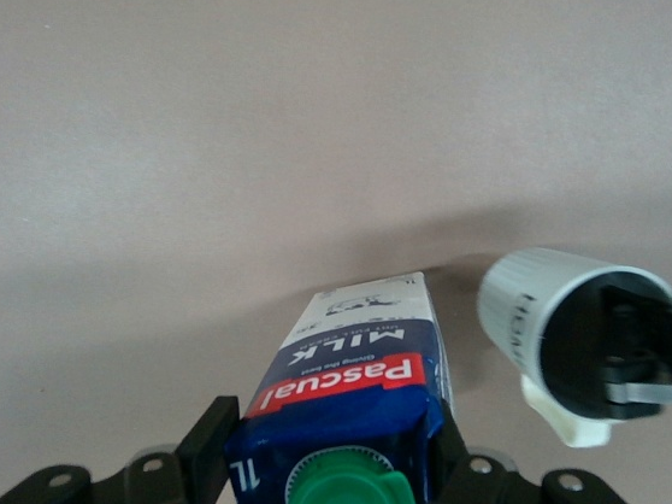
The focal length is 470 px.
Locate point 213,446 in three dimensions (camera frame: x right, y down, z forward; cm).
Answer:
(-3.5, 5.5, 13.3)

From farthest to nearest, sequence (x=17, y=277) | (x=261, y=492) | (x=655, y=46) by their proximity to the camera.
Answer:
(x=17, y=277) → (x=655, y=46) → (x=261, y=492)

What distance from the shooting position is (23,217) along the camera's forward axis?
0.357 m

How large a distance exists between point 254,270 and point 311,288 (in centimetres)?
4.5

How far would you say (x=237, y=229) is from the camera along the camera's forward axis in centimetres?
35.4

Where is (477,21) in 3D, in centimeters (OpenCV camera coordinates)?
(10.2, -16.6, 33.1)

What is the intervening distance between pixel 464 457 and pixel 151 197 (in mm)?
306

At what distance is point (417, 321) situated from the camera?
0.198 metres

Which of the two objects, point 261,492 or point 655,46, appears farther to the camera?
point 655,46

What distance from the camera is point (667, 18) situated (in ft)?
1.074

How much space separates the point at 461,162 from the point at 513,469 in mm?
264

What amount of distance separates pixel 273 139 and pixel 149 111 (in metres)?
0.091

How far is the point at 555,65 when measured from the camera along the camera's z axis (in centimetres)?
33.3

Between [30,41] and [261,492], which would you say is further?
[30,41]

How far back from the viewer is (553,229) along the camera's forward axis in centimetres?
34.8

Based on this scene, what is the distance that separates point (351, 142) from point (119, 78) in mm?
172

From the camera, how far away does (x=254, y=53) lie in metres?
0.338

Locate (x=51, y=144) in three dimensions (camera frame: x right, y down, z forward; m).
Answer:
(-0.207, -0.078, 0.349)

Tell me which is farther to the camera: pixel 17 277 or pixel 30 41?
pixel 17 277

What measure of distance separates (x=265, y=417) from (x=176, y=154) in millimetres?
262

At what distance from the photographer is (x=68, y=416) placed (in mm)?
376

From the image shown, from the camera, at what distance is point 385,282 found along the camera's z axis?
0.296 metres

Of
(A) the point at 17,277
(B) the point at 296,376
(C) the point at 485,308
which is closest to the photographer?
(B) the point at 296,376
